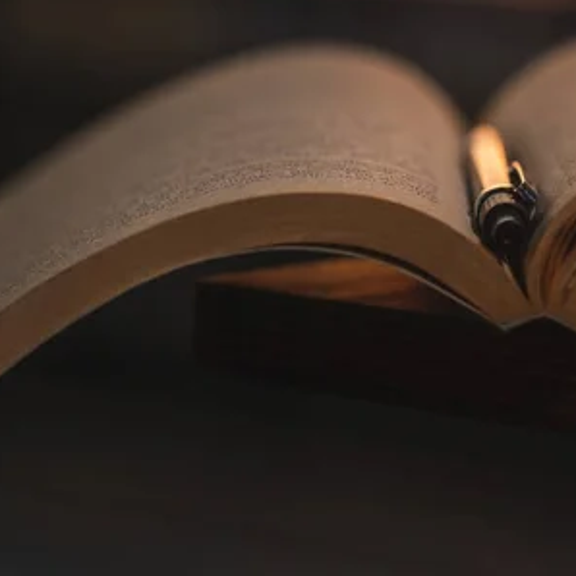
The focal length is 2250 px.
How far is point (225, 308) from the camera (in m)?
0.528
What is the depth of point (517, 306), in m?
0.491
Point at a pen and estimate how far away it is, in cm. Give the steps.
Location: (499, 196)
Opposite edges: (482, 126), (515, 263)
Apparent size = sqrt((515 - 482)^2 + (263 - 126)^2) = 141 px
True size ≈ 3.2 cm
Distance from the camera = focal length * true size / apparent size = 2250 * 3.2 / 141 = 51.1 cm
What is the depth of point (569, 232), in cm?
49.6
